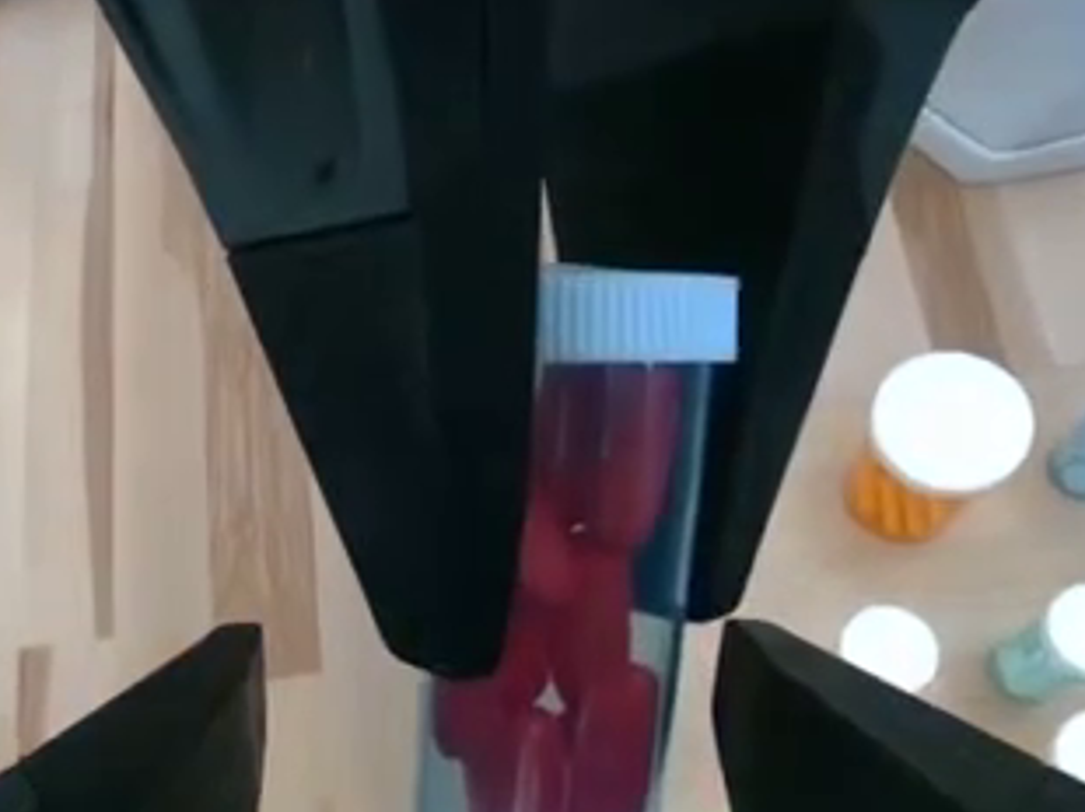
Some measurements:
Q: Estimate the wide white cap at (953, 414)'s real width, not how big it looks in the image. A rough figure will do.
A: That'd be about 5 cm.
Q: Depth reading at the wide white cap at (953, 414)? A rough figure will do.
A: Roughly 34 cm from the viewpoint.
